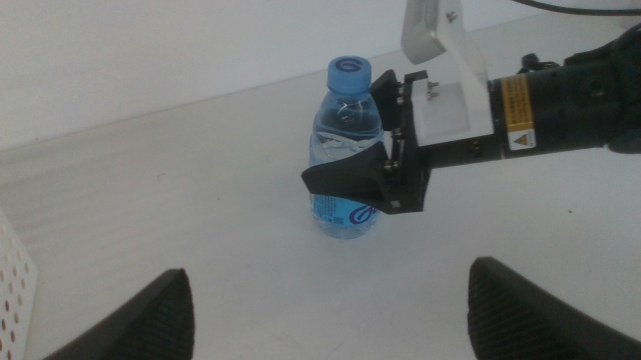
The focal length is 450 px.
The yellow warning sticker located at (518, 100): more than 50 cm from the lens or not? True or false?
=> False.
The surface at (136, 42): more than 80 cm from the lens or not? True or false?
=> False.
The surface at (624, 82): more than 60 cm from the lens or not? True or false?
=> False.
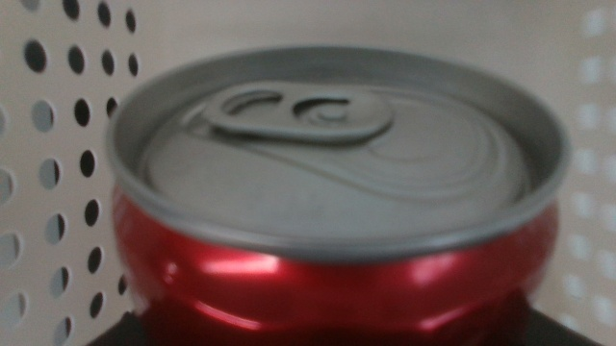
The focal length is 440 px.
The red soda can located at (331, 221): more than 11 cm from the lens or not? True or false?
=> True.
The surface at (213, 58): more than 40 cm from the lens or not? True or false?
=> False.
The surface at (215, 256): more than 10 cm from the lens or not? True or false?
=> True.
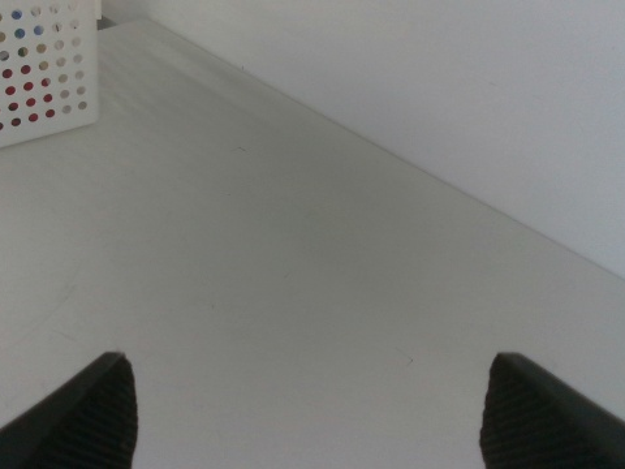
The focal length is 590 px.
The surface at (277, 89): more than 100 cm from the lens or not? True or false?
=> False.
The surface at (589, 305): more than 20 cm from the lens or not? True or false?
=> True.
The surface at (436, 291): more than 30 cm from the lens or not? True or false?
=> True.
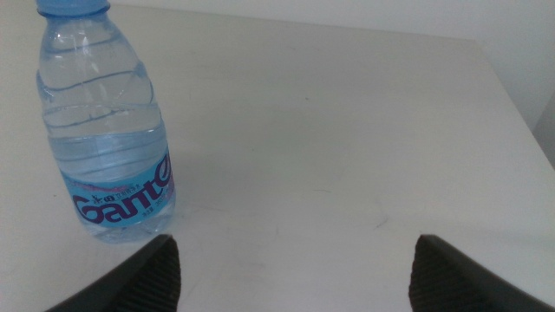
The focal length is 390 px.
The surface at (394, 189): more than 70 cm from the lens or not? True or false?
=> False.
The surface at (506, 31): more than 20 cm from the lens or not? True or false?
=> True.
The surface at (101, 144): more than 30 cm from the lens or not? True or false?
=> False.
